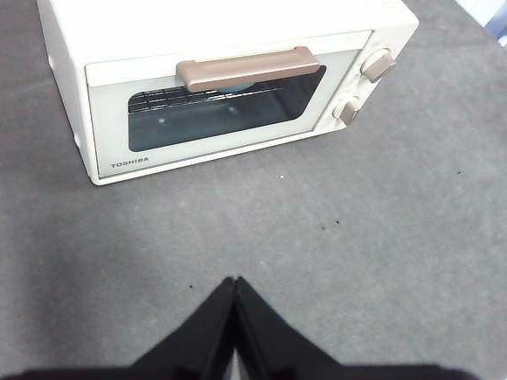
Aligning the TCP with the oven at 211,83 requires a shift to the left.
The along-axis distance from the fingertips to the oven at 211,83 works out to 24.5 cm.
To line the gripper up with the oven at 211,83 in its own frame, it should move 2.0 cm left and 5.4 cm up.
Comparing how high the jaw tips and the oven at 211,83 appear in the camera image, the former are lower.
